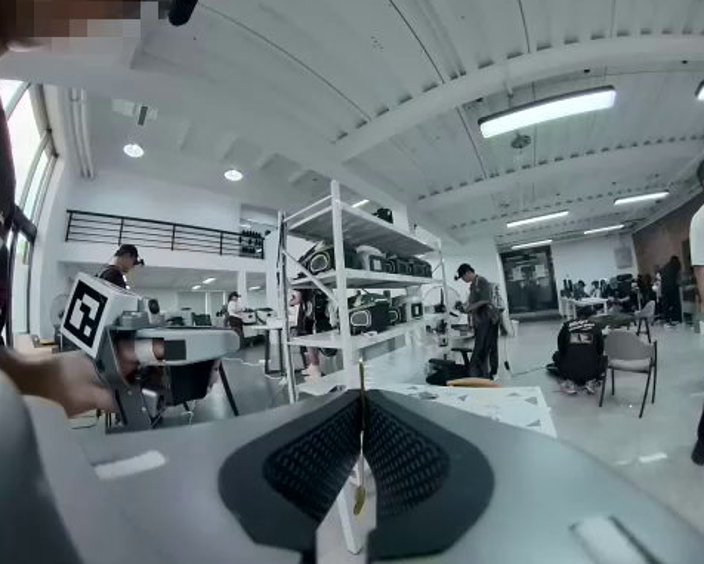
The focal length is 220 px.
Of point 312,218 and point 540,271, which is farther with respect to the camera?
point 540,271

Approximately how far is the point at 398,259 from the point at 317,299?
190.5 centimetres

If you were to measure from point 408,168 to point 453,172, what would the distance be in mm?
668

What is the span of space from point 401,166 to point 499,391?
266.3 cm

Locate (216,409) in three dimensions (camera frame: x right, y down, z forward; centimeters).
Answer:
(-174.1, 160.3, 241.2)

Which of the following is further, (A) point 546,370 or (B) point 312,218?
(A) point 546,370

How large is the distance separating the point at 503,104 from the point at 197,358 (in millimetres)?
2612

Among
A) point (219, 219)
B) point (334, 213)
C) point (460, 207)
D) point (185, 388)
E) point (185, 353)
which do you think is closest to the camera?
point (185, 353)

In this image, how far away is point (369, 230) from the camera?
1.797m

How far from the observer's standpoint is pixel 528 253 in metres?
4.642

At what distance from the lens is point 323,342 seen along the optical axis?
132.6 centimetres

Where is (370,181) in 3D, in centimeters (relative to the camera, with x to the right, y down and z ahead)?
(21.6, -124.1, 260.7)

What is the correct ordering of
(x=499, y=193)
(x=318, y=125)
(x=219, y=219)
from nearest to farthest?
(x=318, y=125) → (x=499, y=193) → (x=219, y=219)

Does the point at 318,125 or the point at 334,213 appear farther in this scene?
the point at 318,125

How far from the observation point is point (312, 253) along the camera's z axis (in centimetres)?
145.1

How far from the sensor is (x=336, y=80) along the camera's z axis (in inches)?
54.29

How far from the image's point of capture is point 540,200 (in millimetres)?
3386

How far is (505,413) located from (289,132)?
243.8cm

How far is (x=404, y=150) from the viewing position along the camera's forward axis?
2.287m

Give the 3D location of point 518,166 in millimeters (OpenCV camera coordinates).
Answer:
(2283, -1621, 2420)

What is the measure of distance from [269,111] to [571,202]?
218.32 inches

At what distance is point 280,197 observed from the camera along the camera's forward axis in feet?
15.789

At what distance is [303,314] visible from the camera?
3.658 metres
